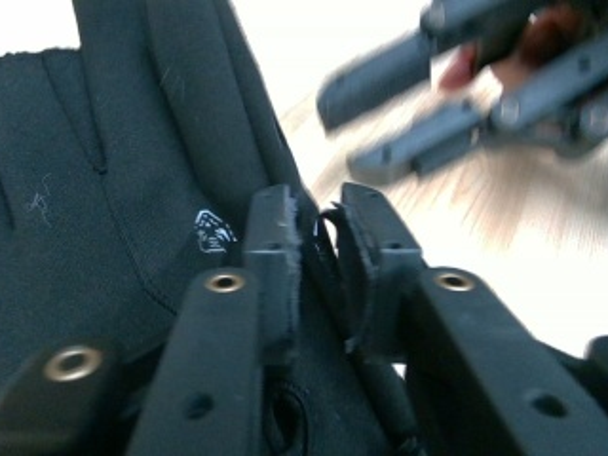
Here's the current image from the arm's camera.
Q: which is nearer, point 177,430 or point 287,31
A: point 177,430
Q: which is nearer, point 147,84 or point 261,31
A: point 147,84
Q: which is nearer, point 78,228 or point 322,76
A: point 78,228
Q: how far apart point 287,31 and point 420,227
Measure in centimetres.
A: 11.4
